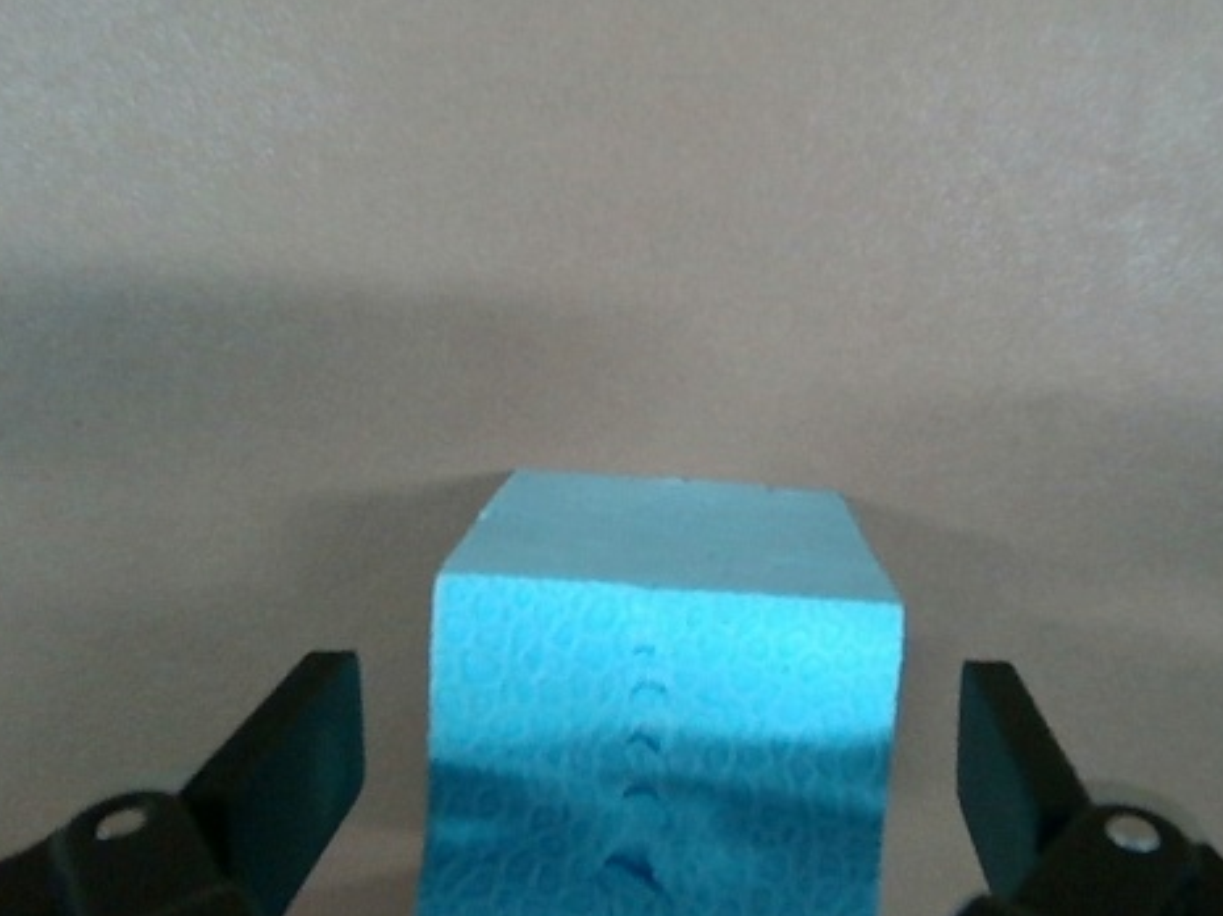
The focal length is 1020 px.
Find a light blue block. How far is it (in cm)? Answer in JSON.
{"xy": [669, 651], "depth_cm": 12.2}
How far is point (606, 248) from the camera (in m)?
0.180
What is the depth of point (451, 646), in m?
0.121
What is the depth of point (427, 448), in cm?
18.1
